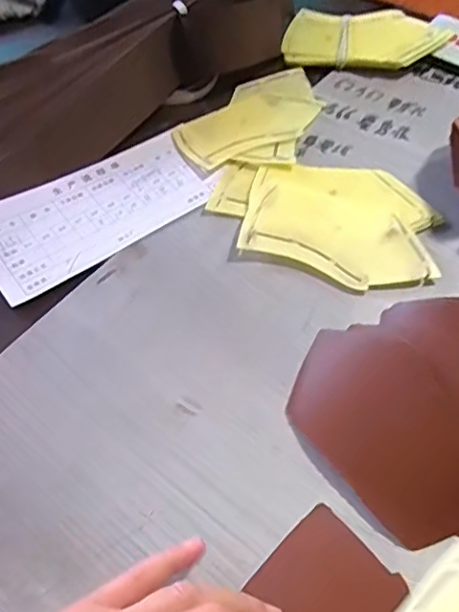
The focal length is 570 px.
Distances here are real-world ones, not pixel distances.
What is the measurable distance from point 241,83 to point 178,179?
145 millimetres

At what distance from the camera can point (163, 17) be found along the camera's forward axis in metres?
0.505

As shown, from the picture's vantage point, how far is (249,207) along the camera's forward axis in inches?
17.12

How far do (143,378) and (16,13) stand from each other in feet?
1.529

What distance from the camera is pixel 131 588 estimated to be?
0.260 meters

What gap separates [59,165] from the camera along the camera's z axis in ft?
1.542

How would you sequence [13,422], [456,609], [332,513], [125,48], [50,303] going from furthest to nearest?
[125,48] > [50,303] > [13,422] > [332,513] > [456,609]

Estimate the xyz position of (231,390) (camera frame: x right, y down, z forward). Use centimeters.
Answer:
(0.1, 5.3, 35.4)

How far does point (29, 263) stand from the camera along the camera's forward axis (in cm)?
41.6

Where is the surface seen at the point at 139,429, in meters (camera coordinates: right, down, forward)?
(-0.055, 0.075, 0.339)

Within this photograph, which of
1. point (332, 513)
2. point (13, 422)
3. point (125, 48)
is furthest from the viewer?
point (125, 48)

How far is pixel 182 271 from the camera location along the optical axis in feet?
1.352

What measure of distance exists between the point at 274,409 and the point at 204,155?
0.234 meters

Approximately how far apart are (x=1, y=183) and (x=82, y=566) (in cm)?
30.5

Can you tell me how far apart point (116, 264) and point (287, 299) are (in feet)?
0.416

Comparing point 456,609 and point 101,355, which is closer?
point 456,609

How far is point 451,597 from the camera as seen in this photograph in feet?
0.841

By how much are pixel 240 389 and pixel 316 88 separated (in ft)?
1.046

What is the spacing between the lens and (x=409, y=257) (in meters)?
0.413

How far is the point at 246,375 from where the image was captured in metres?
0.361

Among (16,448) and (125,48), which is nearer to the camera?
(16,448)

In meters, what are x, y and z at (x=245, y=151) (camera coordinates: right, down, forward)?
(0.013, -0.126, 0.480)

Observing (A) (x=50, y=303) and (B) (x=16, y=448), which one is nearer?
(B) (x=16, y=448)
